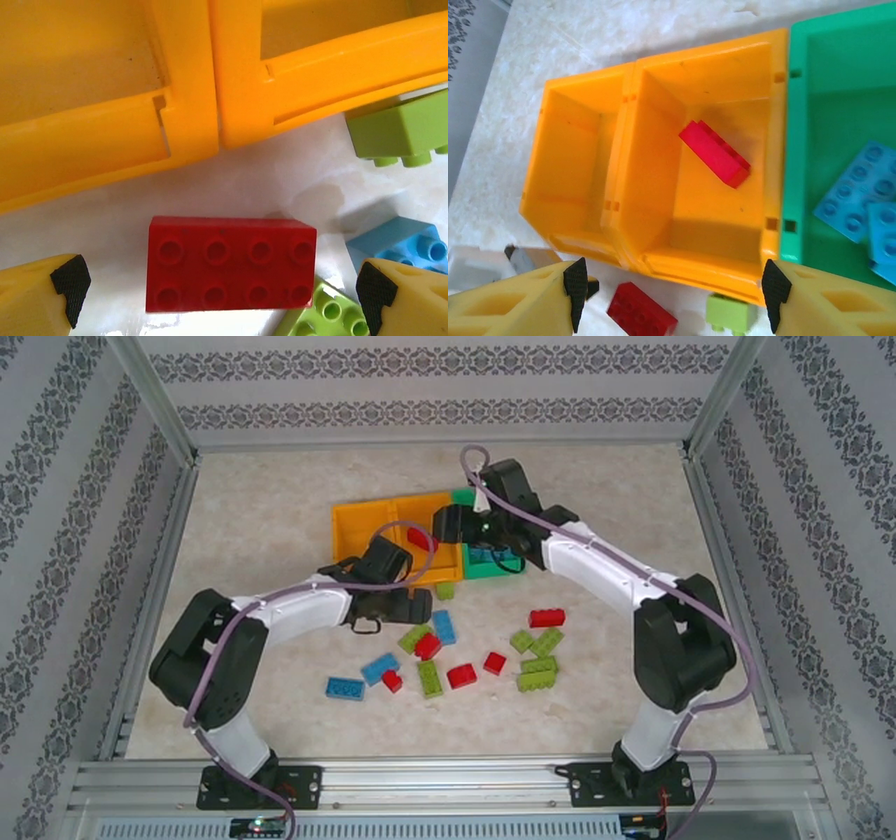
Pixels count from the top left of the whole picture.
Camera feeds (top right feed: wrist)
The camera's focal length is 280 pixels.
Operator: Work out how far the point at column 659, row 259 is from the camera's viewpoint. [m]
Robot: ~0.220 m
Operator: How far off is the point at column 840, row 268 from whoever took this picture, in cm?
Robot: ~19.3 cm
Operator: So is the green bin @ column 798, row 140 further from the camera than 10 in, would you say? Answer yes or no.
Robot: no
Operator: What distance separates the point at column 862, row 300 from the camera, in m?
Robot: ~0.067 m
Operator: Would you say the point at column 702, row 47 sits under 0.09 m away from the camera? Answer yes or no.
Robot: no
